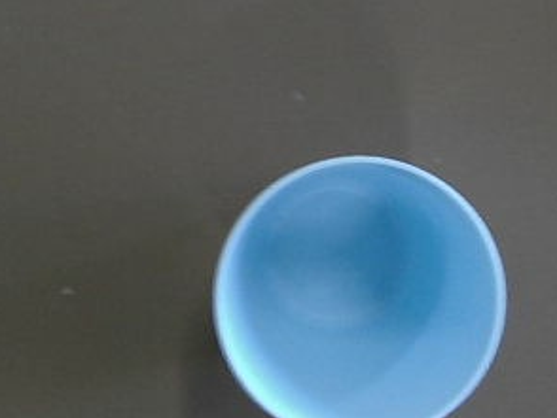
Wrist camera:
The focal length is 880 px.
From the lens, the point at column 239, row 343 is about 28 centimetres away.
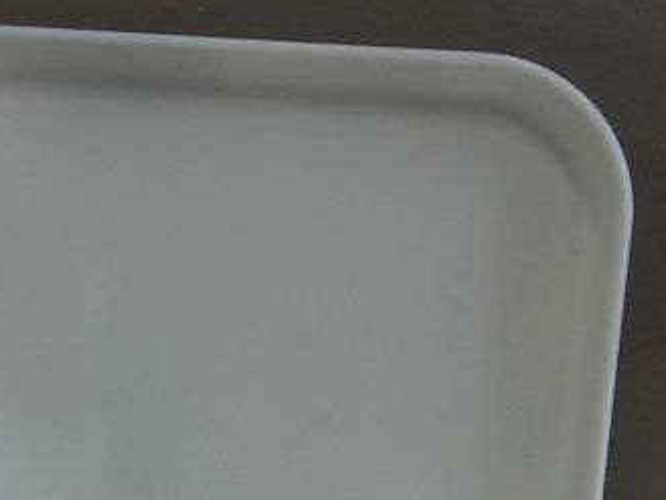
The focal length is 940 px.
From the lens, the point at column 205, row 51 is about 23 centimetres away.
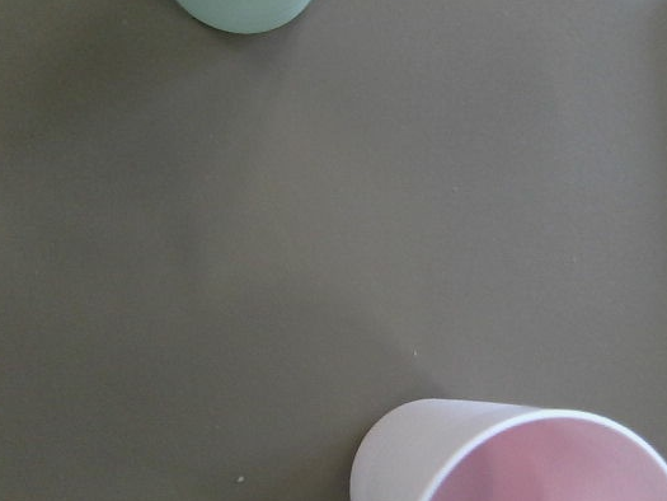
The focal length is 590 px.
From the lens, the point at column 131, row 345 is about 20 centimetres away.
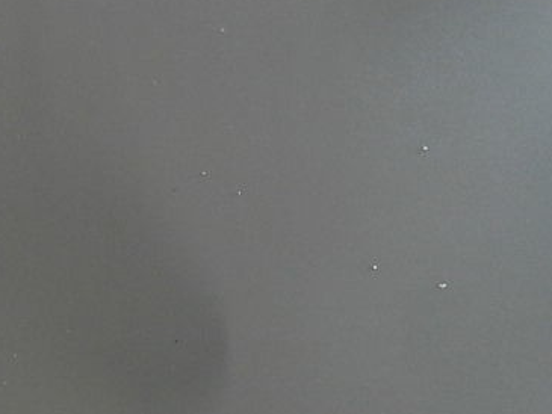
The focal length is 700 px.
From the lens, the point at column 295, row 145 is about 31 centimetres away.
